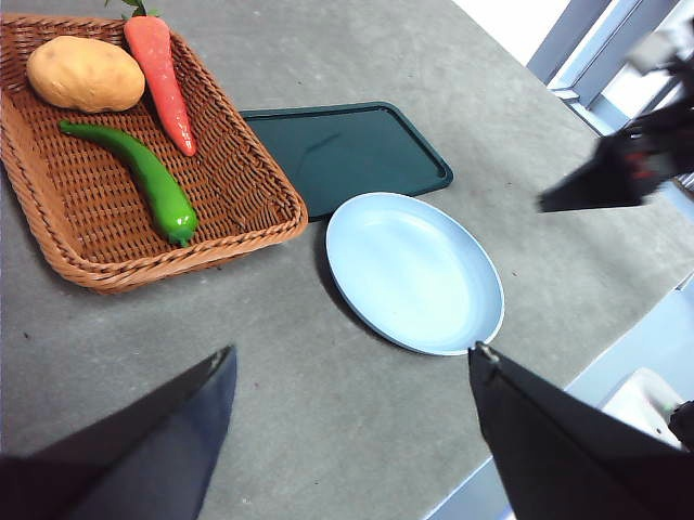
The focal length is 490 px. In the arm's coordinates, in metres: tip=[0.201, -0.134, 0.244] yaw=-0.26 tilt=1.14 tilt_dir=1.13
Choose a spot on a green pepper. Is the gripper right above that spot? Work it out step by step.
Green pepper: at (171, 210)
Where the gripper would land: below the picture
Offset right in the picture ≈ -0.084 m
Offset up in the picture ≈ 0.223 m
Picture right, in the arm's axes = (cos(yaw), sin(yaw)) = (cos(-0.26), sin(-0.26)) = (0.966, -0.257)
Picture up, in the arm's axes = (-sin(yaw), cos(yaw)) = (0.257, 0.966)
Move = offset right × picture right + offset up × picture up = -0.084 × (0.966, -0.257) + 0.223 × (0.257, 0.966) = (-0.024, 0.237) m
Target = tip + move = (0.201, -0.134) + (-0.024, 0.237) = (0.177, 0.103) m
Length of the move = √((-0.024)² + 0.237²) = 0.238 m
Lined up (within 0.02 m)? 0.238 ≥ 0.02, so no
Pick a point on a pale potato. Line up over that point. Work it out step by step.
Pale potato: at (88, 75)
Where the gripper would land: below the picture
Offset right in the picture ≈ -0.181 m
Offset up in the picture ≈ 0.329 m
Picture right, in the arm's axes = (cos(yaw), sin(yaw)) = (cos(-0.26), sin(-0.26)) = (0.966, -0.257)
Picture up, in the arm's axes = (-sin(yaw), cos(yaw)) = (0.257, 0.966)
Move = offset right × picture right + offset up × picture up = -0.181 × (0.966, -0.257) + 0.329 × (0.257, 0.966) = (-0.090, 0.364) m
Target = tip + move = (0.201, -0.134) + (-0.090, 0.364) = (0.111, 0.230) m
Length of the move = √((-0.090)² + 0.364²) = 0.375 m
Lined up already (within 0.02 m)? 0.375 ≥ 0.02, so no
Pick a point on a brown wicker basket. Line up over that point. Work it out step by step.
Brown wicker basket: at (82, 205)
Where the gripper would land: below the picture
Offset right in the picture ≈ -0.151 m
Offset up in the picture ≈ 0.230 m
Picture right, in the arm's axes = (cos(yaw), sin(yaw)) = (cos(-0.26), sin(-0.26)) = (0.966, -0.257)
Picture up, in the arm's axes = (-sin(yaw), cos(yaw)) = (0.257, 0.966)
Move = offset right × picture right + offset up × picture up = -0.151 × (0.966, -0.257) + 0.230 × (0.257, 0.966) = (-0.087, 0.261) m
Target = tip + move = (0.201, -0.134) + (-0.087, 0.261) = (0.114, 0.127) m
Length of the move = √((-0.087)² + 0.261²) = 0.275 m
Lined up already (within 0.02 m)? 0.275 ≥ 0.02, so no
